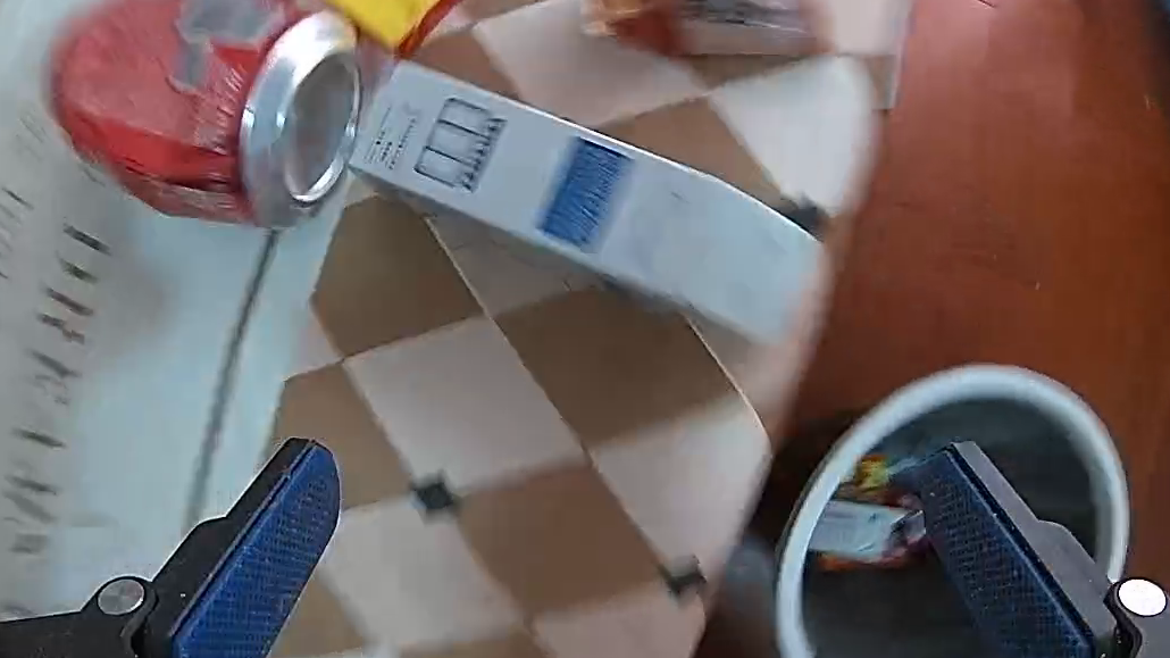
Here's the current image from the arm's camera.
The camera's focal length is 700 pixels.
Query: To centre the red wrapper, which direction would be productive to pan, right or left?
Result: Left
Query: If you swept your gaze across the photo from one side edge to the other, which edge, right or left, should you start from to reach the red wrapper as late as possible?
Result: Right
